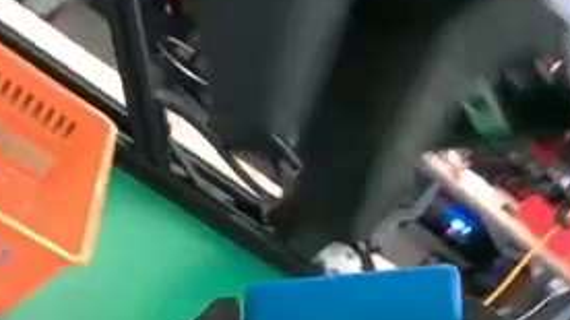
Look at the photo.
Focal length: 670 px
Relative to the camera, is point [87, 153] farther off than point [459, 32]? Yep.
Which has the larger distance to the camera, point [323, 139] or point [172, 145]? Point [172, 145].
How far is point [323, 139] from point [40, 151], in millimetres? About 281 mm.
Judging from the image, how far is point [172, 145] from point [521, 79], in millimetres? About 327 mm.
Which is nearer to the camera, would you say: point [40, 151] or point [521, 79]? Point [521, 79].
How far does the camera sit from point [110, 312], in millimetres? About 335 mm.
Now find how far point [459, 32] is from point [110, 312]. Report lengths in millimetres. About 253 mm.
